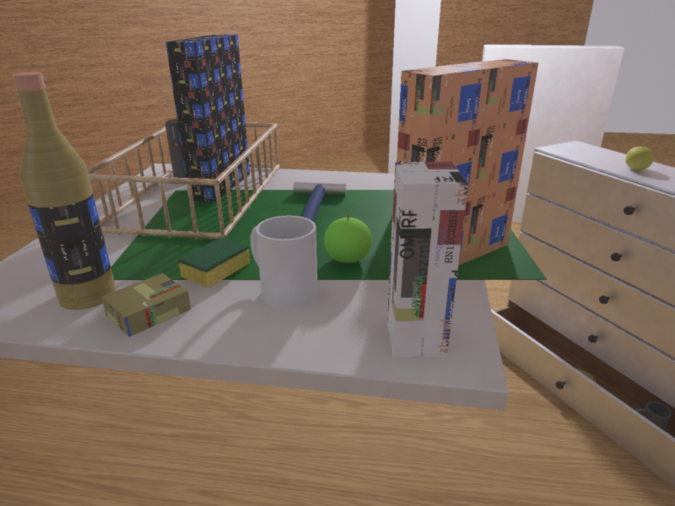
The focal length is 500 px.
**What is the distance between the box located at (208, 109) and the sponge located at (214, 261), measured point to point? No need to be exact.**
0.38 metres.

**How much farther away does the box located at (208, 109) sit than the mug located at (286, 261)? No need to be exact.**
0.32 metres.

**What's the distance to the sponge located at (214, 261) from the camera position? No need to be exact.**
0.74 metres.

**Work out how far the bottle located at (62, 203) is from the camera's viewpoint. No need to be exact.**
0.62 metres.

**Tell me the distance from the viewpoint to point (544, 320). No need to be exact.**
1.85 metres.

